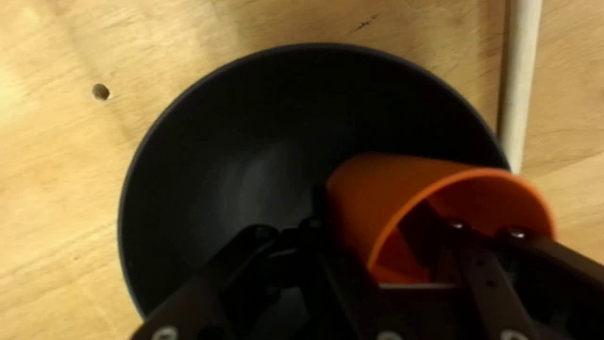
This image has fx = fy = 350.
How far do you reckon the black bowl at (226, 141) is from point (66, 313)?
Around 17.4 cm, point to point.
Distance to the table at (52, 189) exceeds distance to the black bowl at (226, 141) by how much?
About 3.4 cm further away.
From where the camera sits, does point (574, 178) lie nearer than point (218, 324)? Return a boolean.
False
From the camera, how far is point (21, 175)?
I'd estimate 21.2 cm.
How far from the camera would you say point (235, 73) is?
Roughly 13.3 cm from the viewpoint.
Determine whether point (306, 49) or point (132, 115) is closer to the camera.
Point (306, 49) is nearer the lens.
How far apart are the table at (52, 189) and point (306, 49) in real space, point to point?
It comes to 18.8 cm.
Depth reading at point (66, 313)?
Approximately 23.5 cm.
